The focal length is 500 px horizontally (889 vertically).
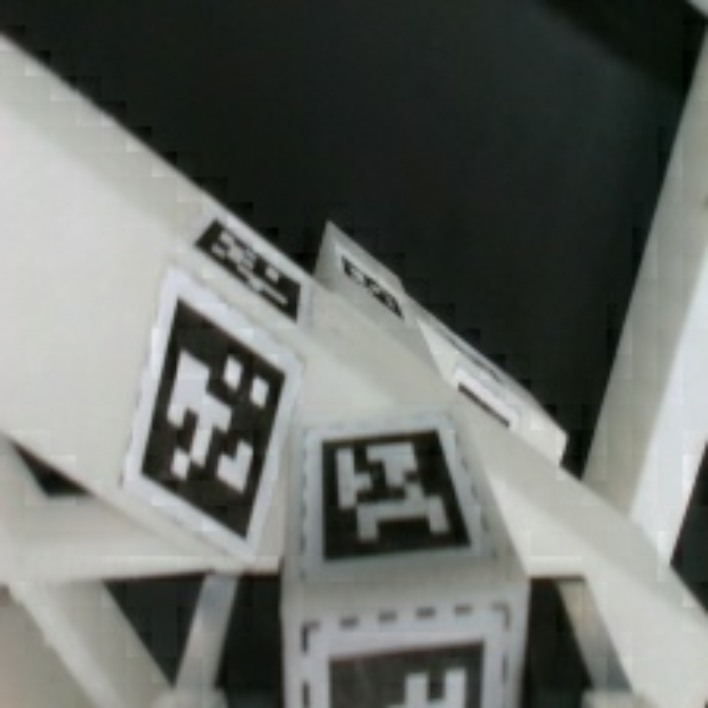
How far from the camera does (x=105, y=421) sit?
103 mm

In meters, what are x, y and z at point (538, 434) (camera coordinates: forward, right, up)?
(0.174, 0.063, -0.017)

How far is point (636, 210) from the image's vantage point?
190 mm

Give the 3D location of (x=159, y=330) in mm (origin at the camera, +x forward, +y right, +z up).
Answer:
(100, -40, 2)

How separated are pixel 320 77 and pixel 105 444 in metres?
0.104

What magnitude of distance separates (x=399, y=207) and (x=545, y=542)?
0.292 ft

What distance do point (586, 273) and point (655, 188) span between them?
0.031 metres

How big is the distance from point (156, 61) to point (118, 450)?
0.096 meters

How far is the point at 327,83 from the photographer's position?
17.5 cm

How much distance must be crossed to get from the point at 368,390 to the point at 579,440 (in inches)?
5.29

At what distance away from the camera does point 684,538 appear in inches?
8.46

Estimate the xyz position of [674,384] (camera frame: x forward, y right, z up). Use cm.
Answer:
(16.9, 10.7, -0.7)

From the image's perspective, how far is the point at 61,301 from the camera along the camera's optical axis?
0.099m

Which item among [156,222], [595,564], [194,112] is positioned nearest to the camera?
[156,222]

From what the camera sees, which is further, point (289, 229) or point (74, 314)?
point (289, 229)

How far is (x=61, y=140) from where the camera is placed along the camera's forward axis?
96 mm

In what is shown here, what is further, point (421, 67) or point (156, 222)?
point (421, 67)

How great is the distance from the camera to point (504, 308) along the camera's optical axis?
0.192m

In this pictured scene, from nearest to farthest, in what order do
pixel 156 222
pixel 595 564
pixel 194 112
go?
pixel 156 222, pixel 595 564, pixel 194 112

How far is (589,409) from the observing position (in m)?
0.201

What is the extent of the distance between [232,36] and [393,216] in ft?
0.216

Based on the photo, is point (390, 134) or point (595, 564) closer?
point (595, 564)

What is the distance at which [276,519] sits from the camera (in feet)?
0.353
